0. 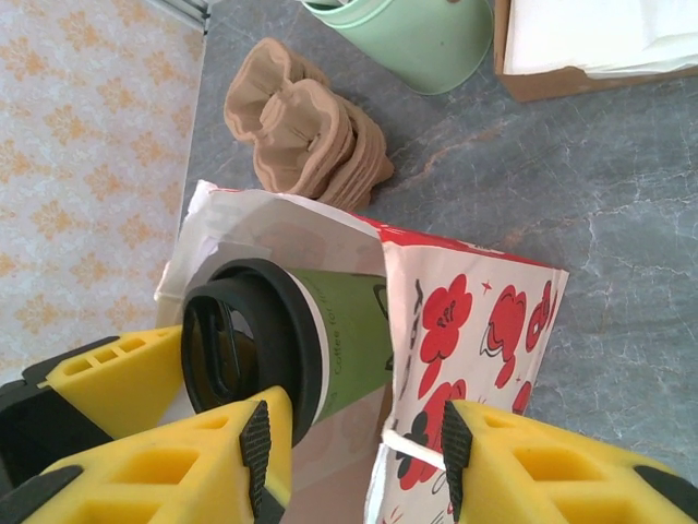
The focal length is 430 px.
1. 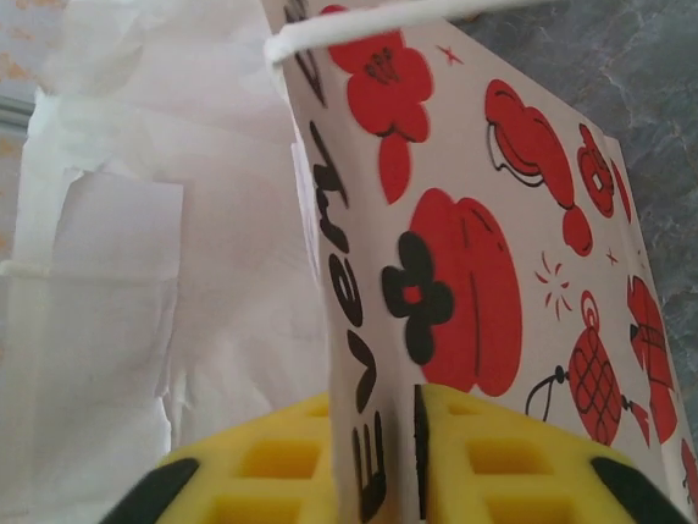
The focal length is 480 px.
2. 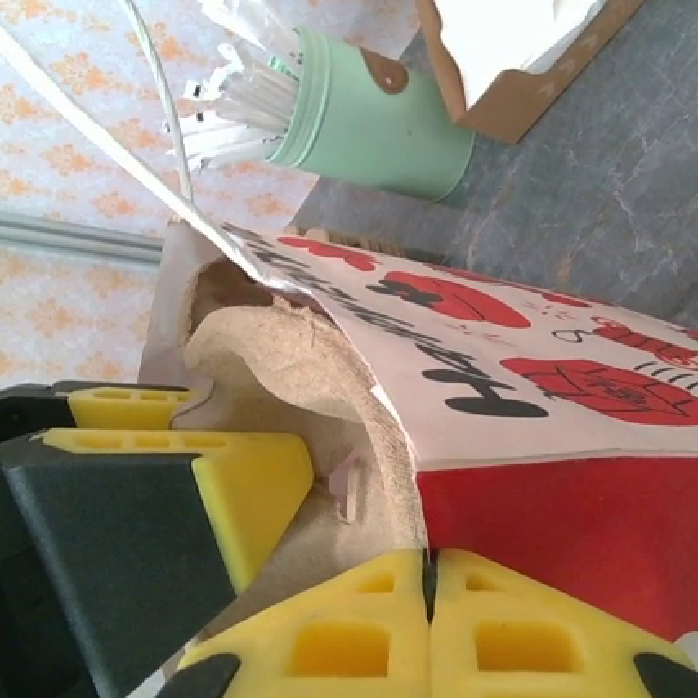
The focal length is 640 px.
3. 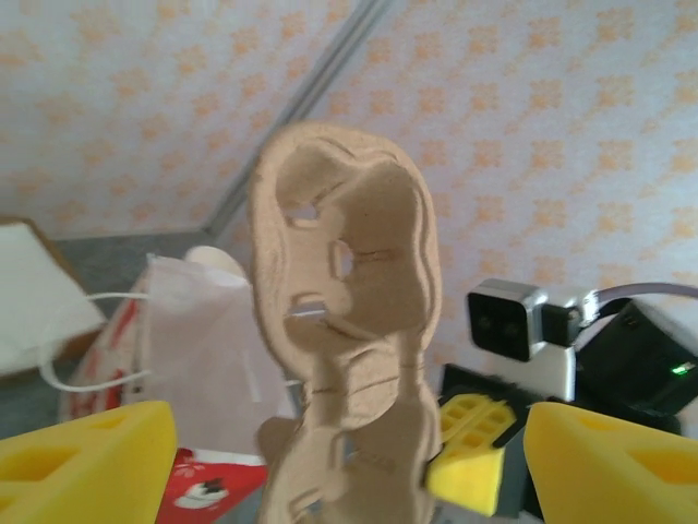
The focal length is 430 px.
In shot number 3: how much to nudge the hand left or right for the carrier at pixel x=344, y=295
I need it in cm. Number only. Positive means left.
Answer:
0.3
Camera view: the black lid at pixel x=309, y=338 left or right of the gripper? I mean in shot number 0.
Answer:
left
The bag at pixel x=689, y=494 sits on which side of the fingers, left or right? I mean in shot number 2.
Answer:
right
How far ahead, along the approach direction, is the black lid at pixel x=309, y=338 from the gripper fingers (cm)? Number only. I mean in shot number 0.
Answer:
6.8
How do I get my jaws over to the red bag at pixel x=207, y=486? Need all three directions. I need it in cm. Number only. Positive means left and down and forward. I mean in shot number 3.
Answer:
11.7, 24.8, 16.6
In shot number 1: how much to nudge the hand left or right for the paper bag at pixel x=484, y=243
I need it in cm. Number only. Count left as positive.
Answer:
-2.6
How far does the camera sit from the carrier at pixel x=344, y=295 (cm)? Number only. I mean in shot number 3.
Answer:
22.2
